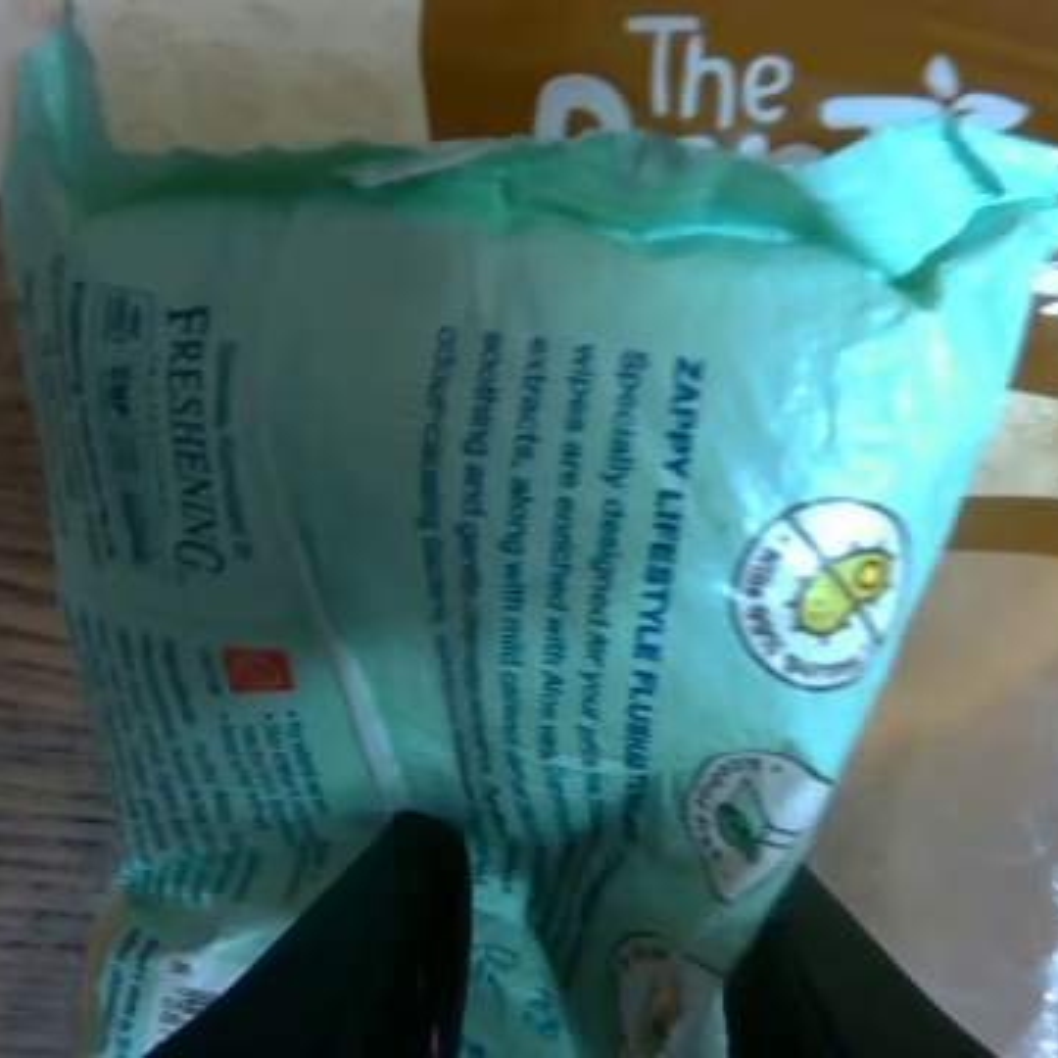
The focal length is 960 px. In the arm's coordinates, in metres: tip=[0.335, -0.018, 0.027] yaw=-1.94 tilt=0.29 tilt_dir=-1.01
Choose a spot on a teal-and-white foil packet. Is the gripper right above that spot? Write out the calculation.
Teal-and-white foil packet: at (518, 412)
Spot straight below the gripper: (531, 716)
Gap right in the image ≈ -0.006 m
Gap up in the image ≈ 0.047 m
Image right, in the arm's axes = (cos(yaw), sin(yaw)) = (cos(-1.94), sin(-1.94)) = (-0.361, -0.933)
Image up, in the arm's axes = (-sin(yaw), cos(yaw)) = (0.933, -0.361)
Move = gap right * image right + gap up * image up = -0.006 * (-0.361, -0.933) + 0.047 * (0.933, -0.361) = (0.046, -0.011) m
New position = tip + move = (0.335, -0.018) + (0.046, -0.011) = (0.381, -0.029) m
Length of the move = sqrt(0.046^2 + (-0.011)^2) = 0.047 m
Lined up (within 0.02 m)? 0.047 >= 0.02, so no
